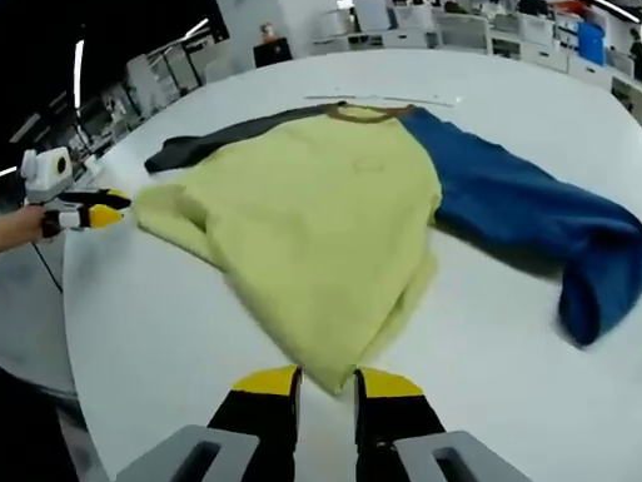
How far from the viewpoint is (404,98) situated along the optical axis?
0.364 meters

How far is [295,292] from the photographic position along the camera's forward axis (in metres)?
0.169

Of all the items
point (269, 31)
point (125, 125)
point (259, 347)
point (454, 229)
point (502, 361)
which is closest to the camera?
point (502, 361)

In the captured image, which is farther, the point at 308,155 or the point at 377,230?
the point at 308,155

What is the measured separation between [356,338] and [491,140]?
260 mm

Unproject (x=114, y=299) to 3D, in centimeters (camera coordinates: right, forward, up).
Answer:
(-22.0, 21.6, -6.2)

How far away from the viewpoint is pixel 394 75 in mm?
471

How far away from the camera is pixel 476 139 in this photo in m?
0.238

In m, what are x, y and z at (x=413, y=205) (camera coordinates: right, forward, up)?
(0.070, 0.191, 0.026)

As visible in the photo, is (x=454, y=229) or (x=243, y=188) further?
(x=243, y=188)

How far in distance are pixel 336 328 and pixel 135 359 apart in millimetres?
165

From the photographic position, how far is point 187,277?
20.8 centimetres

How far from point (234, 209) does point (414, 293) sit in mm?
184

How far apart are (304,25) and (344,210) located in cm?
289.1

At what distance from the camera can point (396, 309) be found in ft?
0.477

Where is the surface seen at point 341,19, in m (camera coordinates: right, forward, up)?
(0.185, 1.828, 2.060)

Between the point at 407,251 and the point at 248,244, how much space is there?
0.406 feet

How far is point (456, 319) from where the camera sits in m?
0.132

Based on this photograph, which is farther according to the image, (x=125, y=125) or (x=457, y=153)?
(x=125, y=125)

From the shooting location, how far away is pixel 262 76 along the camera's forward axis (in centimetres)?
83.8

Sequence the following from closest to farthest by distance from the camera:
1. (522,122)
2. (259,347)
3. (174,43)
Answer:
(259,347) < (522,122) < (174,43)

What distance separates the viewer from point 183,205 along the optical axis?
0.269 m

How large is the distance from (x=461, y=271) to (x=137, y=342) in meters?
0.252
